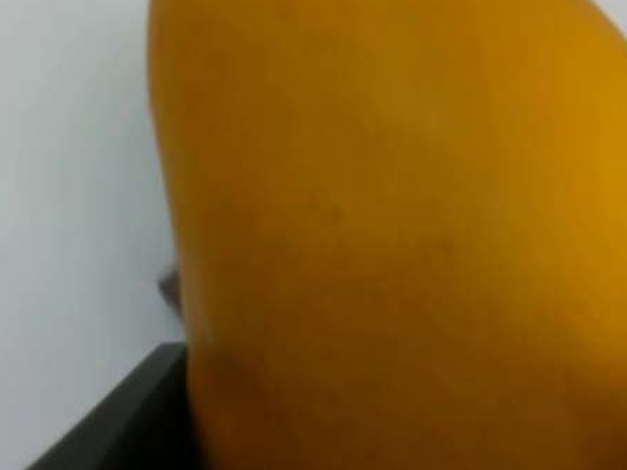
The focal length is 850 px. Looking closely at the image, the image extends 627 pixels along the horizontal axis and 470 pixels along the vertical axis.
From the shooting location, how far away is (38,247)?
0.303 metres

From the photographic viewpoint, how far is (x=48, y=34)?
1.033 ft

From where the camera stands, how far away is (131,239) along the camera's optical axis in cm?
30.8

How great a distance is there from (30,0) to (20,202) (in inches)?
2.94

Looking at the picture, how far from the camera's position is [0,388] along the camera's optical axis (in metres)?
0.294

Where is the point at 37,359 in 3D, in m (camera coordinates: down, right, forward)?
(0.042, -0.093, 0.297)

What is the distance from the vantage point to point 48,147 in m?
0.309

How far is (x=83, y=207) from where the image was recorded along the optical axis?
1.009 ft

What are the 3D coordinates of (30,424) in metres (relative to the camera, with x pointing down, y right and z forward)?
(0.063, -0.093, 0.293)

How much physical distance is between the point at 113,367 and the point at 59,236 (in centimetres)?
5.0

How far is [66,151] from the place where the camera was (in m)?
0.310

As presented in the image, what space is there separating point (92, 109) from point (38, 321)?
0.077 m

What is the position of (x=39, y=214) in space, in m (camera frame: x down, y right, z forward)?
(-0.008, -0.095, 0.305)

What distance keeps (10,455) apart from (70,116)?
117 mm

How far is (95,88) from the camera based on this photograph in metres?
0.315

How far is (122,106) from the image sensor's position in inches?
12.39
